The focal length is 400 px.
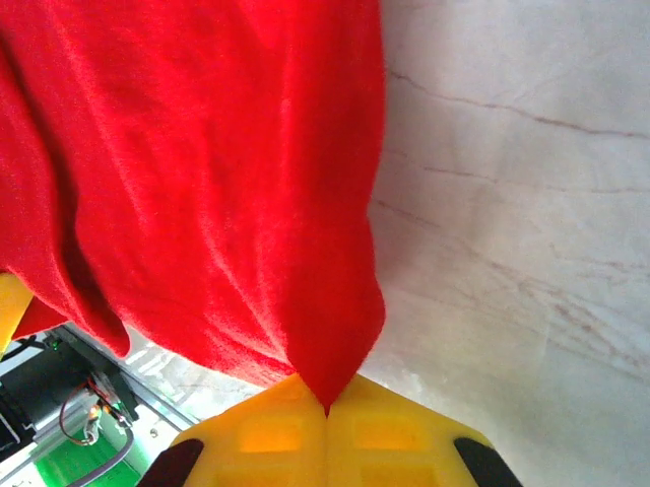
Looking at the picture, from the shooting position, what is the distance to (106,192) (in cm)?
13.8

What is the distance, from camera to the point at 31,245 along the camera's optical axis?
17.3 centimetres

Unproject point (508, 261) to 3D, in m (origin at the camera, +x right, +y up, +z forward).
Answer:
(0.031, -0.003, 0.066)

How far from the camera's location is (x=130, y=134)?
4.33 inches

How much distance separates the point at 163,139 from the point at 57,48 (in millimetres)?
49

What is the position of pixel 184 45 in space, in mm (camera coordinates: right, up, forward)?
(-30, 44, 87)

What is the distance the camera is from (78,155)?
5.52 inches

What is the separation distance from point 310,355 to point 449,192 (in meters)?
0.043

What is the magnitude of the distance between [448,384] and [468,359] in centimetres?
1.1

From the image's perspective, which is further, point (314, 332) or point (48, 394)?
point (48, 394)

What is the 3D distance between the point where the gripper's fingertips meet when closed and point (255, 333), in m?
0.033

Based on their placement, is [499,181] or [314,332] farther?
[314,332]

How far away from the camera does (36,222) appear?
0.165m

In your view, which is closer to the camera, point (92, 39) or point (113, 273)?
point (92, 39)

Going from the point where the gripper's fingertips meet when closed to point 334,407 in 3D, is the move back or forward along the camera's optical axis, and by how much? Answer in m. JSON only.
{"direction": "back", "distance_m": 0.020}

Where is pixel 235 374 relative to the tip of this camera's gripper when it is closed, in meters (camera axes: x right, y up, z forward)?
(-0.031, -0.010, 0.045)

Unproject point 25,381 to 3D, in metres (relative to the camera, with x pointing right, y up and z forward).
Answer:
(-0.270, -0.126, 0.362)

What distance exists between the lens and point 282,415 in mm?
71

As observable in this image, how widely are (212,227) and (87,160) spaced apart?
6.7 cm

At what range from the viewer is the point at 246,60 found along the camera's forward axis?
3.15 inches

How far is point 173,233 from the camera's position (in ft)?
0.405

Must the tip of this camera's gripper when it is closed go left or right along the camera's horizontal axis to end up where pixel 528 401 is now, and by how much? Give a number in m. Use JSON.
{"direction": "right", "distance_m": 0.039}

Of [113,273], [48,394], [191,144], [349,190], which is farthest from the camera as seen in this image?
[48,394]

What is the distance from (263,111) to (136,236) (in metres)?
0.078

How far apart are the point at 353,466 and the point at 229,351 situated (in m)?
0.085

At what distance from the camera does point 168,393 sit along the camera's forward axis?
27.0cm

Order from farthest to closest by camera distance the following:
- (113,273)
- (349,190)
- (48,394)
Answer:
1. (48,394)
2. (113,273)
3. (349,190)
